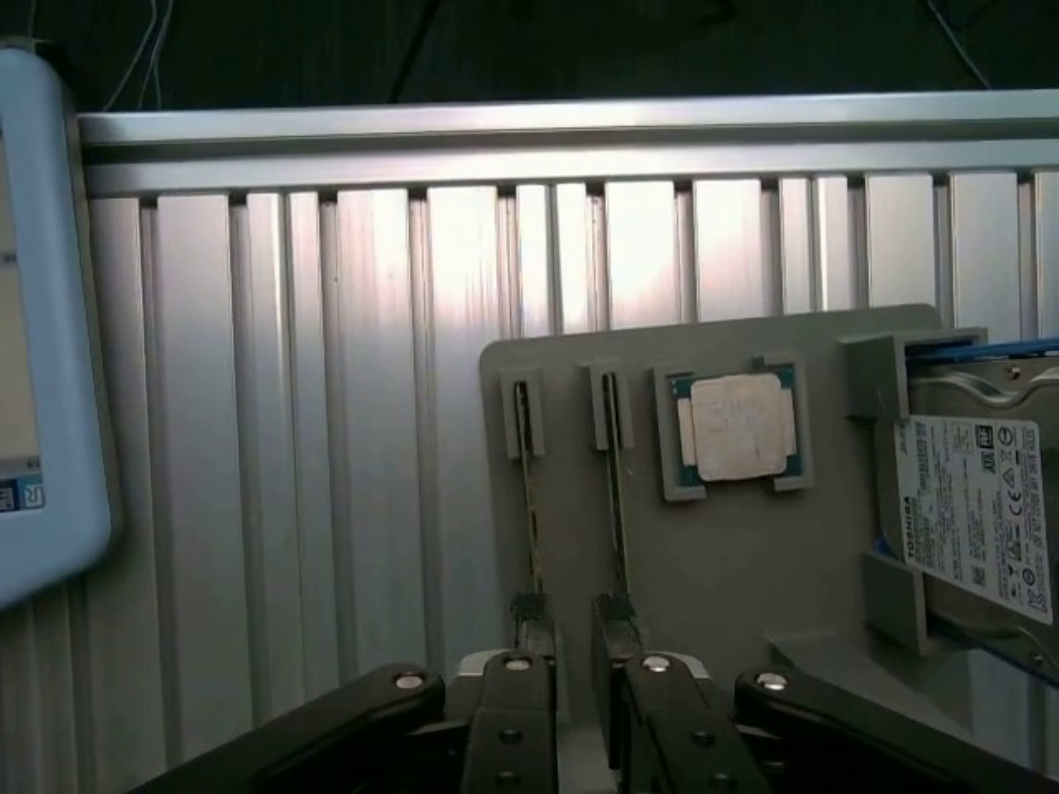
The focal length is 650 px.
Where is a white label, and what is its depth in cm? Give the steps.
Pixel: (968, 513)
Endpoints: (965, 417), (978, 597)
Span in the image = sqrt((978 - 965)^2 + (597 - 417)^2) = 180 px
True span: about 6.3 cm
Depth = focal length * true span / span in the image = 650 * 6.3 / 180 = 22.8 cm
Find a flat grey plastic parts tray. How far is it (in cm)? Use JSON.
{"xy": [730, 581], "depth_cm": 28.7}
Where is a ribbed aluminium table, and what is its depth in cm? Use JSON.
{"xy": [331, 414], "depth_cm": 29.2}
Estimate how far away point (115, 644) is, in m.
0.288
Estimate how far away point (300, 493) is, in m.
0.290
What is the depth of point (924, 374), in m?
0.248
